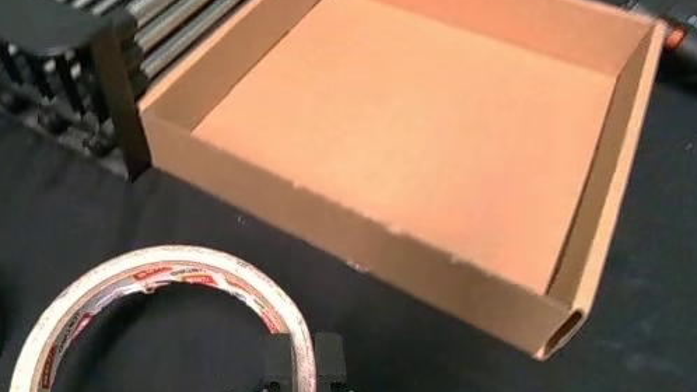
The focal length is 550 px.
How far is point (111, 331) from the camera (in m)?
0.224
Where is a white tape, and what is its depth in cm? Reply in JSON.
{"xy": [142, 270], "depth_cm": 19.3}
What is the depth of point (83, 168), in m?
0.281
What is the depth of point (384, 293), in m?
0.233
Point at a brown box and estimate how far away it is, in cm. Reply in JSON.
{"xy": [430, 116], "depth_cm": 30.0}
